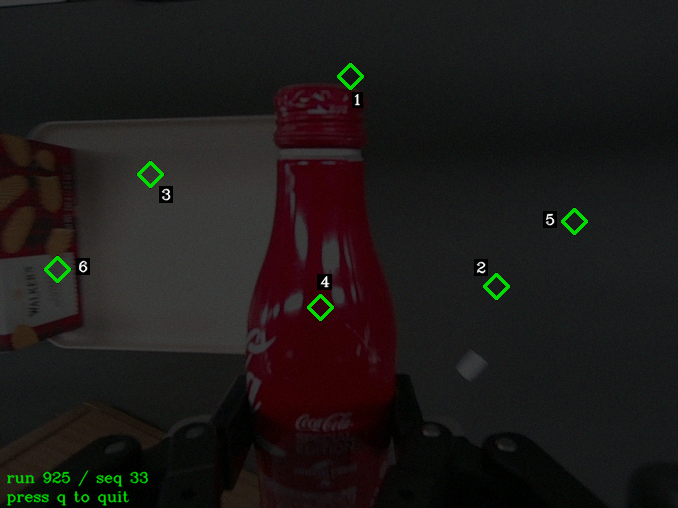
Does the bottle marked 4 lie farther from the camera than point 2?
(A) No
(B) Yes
A
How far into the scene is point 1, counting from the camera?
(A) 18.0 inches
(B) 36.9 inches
A
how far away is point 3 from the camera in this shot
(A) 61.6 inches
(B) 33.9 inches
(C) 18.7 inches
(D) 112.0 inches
C
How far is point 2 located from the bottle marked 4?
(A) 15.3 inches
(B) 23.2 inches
A
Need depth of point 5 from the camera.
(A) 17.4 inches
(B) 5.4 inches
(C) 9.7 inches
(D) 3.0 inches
A
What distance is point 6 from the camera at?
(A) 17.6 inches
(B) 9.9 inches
A
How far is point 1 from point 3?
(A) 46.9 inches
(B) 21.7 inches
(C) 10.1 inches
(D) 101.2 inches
C
